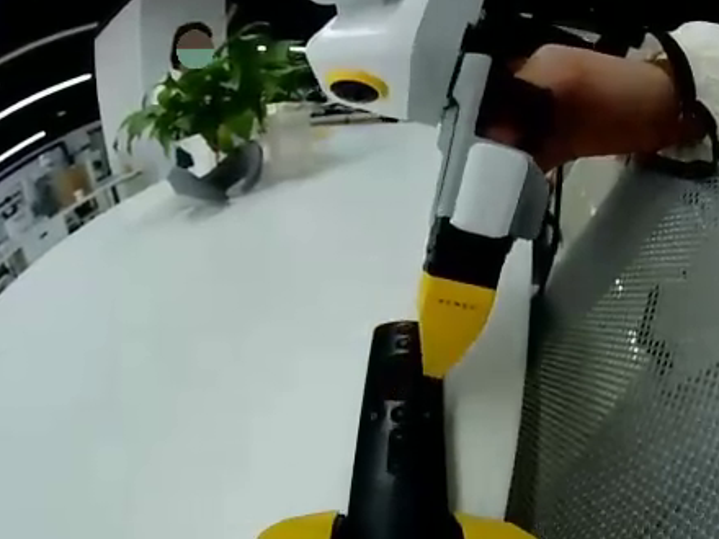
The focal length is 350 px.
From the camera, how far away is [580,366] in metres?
0.142

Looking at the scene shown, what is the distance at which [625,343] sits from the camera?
12.2cm

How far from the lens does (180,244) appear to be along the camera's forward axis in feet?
1.344

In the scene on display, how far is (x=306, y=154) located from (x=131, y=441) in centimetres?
56.0

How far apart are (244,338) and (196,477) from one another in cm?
10.2

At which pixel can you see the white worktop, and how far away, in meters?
[108, 410], 0.173 meters

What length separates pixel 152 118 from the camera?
20.57 inches

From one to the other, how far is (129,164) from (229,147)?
7.744 ft

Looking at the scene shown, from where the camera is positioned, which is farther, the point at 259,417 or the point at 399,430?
the point at 259,417

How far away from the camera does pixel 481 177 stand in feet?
0.346

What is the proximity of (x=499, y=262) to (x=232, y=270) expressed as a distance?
25.9cm

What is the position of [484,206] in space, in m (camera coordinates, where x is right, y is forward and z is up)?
(0.040, 0.108, 0.022)

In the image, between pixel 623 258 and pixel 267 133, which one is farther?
pixel 267 133

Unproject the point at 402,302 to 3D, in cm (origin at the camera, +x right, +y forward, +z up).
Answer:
(3.0, 23.4, -2.3)

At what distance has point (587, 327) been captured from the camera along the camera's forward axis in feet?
0.496

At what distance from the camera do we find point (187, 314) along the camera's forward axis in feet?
0.849

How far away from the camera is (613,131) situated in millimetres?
123

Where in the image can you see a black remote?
(394, 477)

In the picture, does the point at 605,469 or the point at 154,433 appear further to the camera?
the point at 154,433
